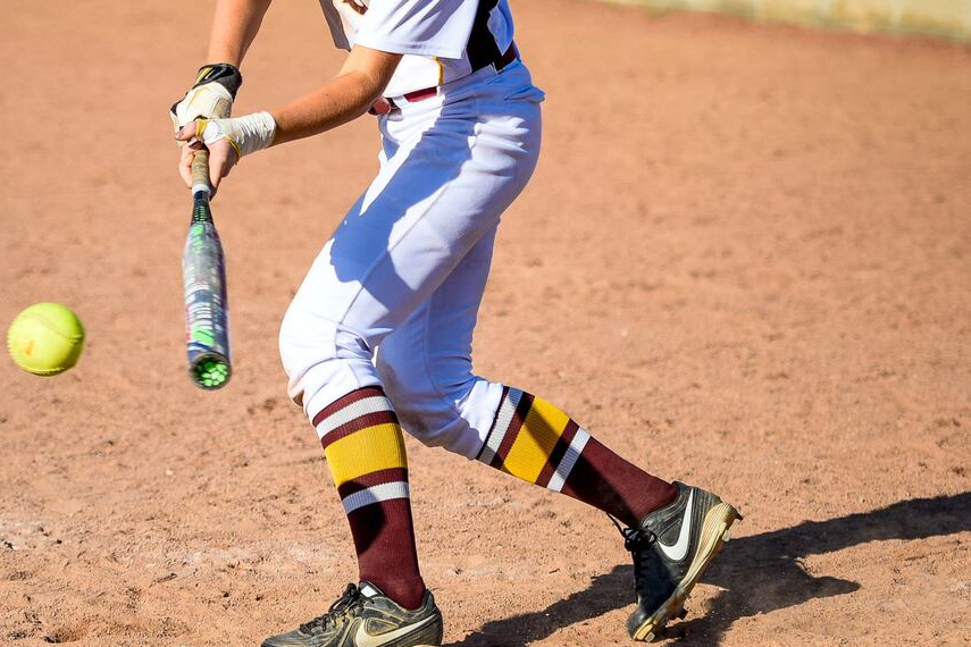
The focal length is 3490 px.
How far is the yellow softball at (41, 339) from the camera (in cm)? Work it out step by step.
Edge pixels: (6, 339), (85, 339)
Physical span: about 17.0 cm
Span in pixels = 85 - 6 = 79 px
Depth = focal length * physical span / span in pixels = 3490 * 17.0 / 79 = 751.0 cm
